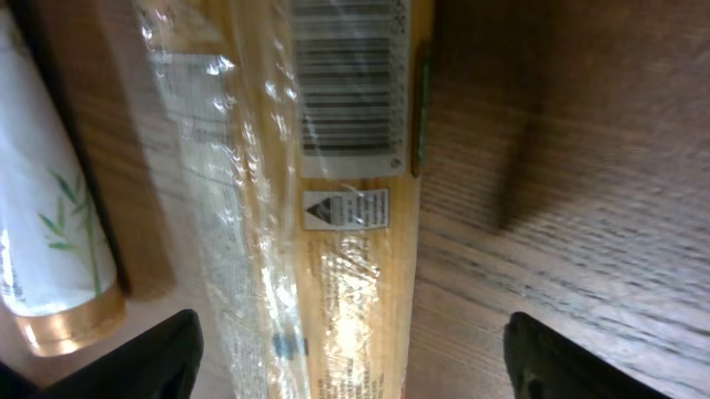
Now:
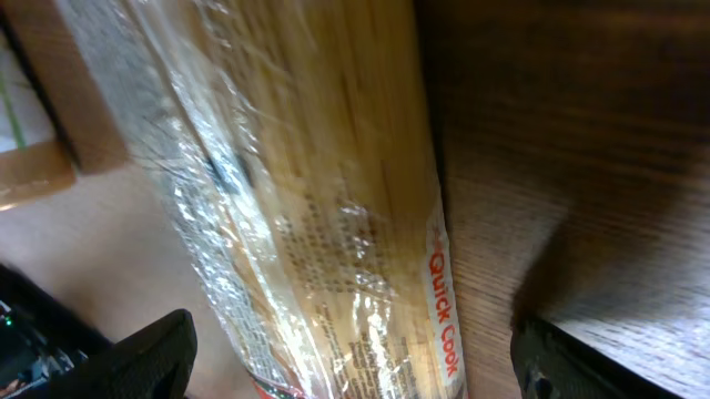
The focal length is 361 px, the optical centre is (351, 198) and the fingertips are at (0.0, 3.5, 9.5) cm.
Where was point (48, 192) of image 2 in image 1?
[109, 329]
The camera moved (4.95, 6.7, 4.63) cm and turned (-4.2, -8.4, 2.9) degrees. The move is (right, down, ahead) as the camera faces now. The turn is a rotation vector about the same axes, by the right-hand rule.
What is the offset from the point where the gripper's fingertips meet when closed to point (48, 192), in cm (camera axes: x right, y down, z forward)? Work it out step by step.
Match in image 1: (109, 329)
Lens distortion: small
Without the rotation = (109, 329) rotated by (4.2, 8.4, -2.9) degrees = (189, 300)
Parallax in x = 189 - 48 = 141 px
Pixels from centre = 189 - 351 = -162 px
Depth = (focal length * move right - pixels from centre * move ahead) / parallax = (361 * 4.95 - (-162) * 4.63) / 141 = (1786.95 - (-750.06)) / 141 = 2537.01 / 141 = 18.0 cm
Right of the camera: about -15.3 cm
Down from the camera: about -0.3 cm
Offset = (right, down, depth) - fingertips = (-15.3, -0.3, 18.0) - (0.0, 3.5, 9.5) = (-15.3, -3.8, 8.5) cm
Between the fingers? no
